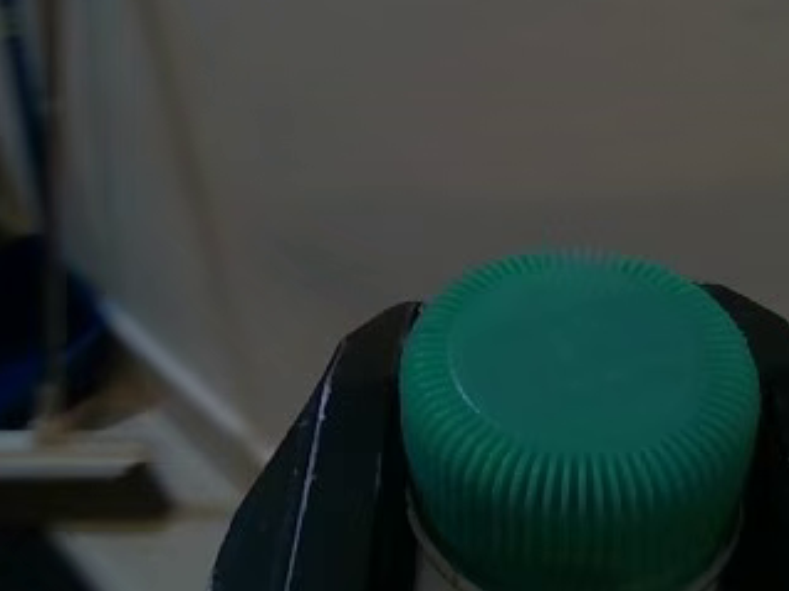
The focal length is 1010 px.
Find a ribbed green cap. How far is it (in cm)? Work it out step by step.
Position in the image: (580, 391)
Edges: (404, 435), (753, 435)
Span in pixels = 753 − 404 = 349 px
Physical span ≈ 2.5 cm
Distance from the camera = focal length × physical span ÷ span in pixels = 1010 × 2.5 ÷ 349 = 7.2 cm
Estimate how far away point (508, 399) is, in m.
0.072
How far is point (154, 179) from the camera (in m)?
0.963
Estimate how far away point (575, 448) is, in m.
0.068
